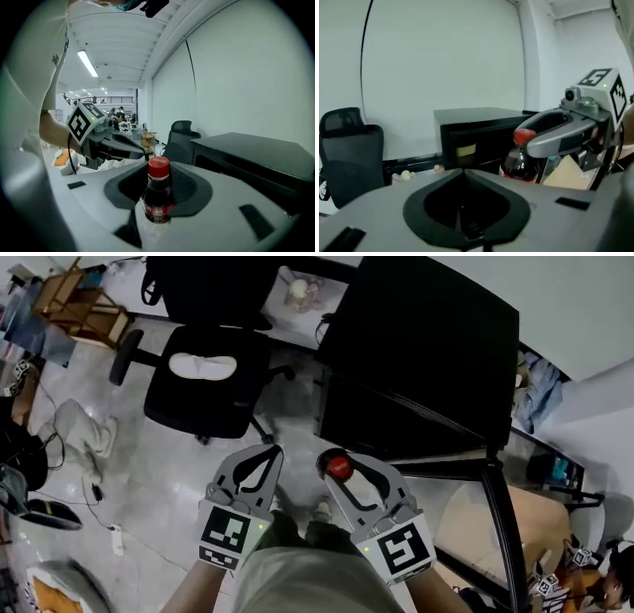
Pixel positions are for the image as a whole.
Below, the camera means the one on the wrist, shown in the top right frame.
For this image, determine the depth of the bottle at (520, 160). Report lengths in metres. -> Depth: 0.137 m.
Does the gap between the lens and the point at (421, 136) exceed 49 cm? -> Yes.
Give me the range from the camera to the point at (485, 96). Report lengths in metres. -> Roughly 1.045 m from the viewpoint.
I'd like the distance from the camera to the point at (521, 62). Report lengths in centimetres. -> I'd say 120.9 cm.
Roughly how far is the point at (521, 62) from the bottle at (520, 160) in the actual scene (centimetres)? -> About 149.4 cm.
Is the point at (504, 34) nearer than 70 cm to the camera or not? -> No.
